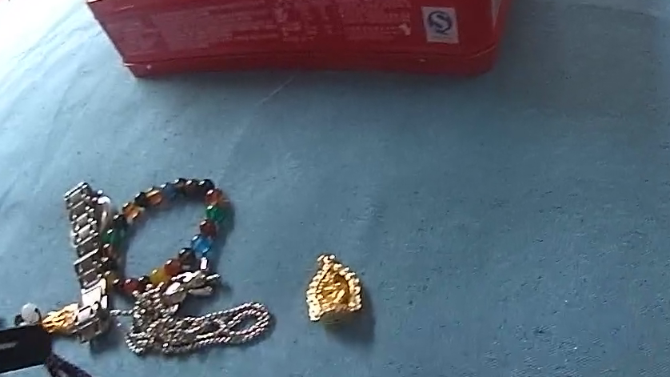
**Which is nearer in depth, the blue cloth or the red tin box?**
The blue cloth is closer.

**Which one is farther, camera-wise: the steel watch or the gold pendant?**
Farther: the steel watch

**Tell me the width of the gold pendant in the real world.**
Close to 2.1 centimeters.

